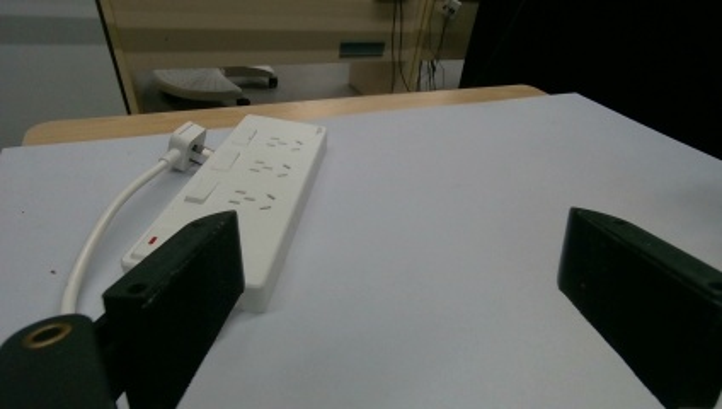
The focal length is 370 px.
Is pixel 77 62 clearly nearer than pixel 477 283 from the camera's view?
No

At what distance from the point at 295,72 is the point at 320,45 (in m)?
0.86

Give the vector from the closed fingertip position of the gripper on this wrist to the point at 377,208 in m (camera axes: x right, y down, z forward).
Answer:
(0.004, -0.004, 0.214)

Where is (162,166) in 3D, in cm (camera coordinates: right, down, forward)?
(-16.0, -3.1, 29.7)

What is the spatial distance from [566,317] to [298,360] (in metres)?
0.19

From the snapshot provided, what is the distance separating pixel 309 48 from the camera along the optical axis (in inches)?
57.42

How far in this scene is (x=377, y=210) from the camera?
326mm

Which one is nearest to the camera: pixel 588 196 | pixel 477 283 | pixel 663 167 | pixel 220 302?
pixel 220 302

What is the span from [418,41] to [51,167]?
1592 mm

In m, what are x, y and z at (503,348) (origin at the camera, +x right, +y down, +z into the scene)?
(0.089, 0.090, 0.231)

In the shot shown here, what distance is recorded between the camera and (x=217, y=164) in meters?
0.30

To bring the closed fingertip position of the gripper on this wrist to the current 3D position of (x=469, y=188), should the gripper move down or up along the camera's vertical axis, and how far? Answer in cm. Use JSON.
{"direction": "up", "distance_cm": 2.4}

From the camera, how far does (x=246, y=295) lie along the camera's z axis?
0.22 meters

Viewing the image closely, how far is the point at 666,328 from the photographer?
0.225 feet

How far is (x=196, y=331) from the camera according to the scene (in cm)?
7.7

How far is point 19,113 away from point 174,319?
4.954 ft

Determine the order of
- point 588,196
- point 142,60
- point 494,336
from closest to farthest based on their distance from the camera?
1. point 494,336
2. point 588,196
3. point 142,60

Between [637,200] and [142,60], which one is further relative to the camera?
[142,60]

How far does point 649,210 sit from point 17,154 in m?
0.60

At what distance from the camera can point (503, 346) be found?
0.23 metres

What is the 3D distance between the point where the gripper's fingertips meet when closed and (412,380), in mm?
133

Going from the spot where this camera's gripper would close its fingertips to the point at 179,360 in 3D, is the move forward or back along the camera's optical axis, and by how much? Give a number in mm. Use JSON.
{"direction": "back", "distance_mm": 42}

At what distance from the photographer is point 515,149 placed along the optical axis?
1.502ft

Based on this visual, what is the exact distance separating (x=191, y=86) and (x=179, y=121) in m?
1.45

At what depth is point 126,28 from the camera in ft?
3.80

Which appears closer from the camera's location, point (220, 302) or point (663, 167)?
point (220, 302)

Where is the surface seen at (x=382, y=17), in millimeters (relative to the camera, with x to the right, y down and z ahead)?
(85, -767, 1512)
